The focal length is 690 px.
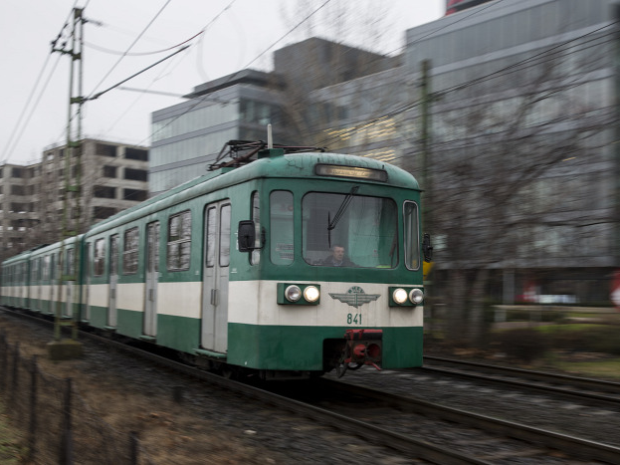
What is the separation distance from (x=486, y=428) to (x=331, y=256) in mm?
2647

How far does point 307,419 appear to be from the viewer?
25.7ft

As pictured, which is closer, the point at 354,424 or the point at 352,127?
the point at 354,424

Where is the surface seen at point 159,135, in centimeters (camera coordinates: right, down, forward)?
(-1366, -878, 6290)

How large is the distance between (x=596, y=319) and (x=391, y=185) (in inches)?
330

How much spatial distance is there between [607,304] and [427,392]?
34.1ft

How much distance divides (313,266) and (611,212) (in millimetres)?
8367

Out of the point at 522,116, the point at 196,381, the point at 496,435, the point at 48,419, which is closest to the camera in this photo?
the point at 48,419

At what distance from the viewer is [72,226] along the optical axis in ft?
164

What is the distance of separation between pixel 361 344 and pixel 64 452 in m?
4.08

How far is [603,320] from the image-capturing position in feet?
48.6

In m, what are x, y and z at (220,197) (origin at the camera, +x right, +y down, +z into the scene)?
(-1.22, -0.48, 9.45)

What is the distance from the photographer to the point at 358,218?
8.67 m

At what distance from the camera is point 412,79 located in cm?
2438

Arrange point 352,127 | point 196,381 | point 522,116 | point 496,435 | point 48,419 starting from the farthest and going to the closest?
point 352,127 → point 522,116 → point 196,381 → point 496,435 → point 48,419

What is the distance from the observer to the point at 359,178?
8754mm

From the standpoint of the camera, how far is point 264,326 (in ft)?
26.3

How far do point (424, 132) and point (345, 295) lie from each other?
810cm

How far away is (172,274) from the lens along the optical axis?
1134 cm

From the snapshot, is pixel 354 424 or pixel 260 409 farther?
pixel 260 409

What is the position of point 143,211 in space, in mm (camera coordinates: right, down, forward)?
(-3226, -406, 13435)

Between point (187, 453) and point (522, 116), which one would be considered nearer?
point (187, 453)

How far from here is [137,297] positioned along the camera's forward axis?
13546 millimetres
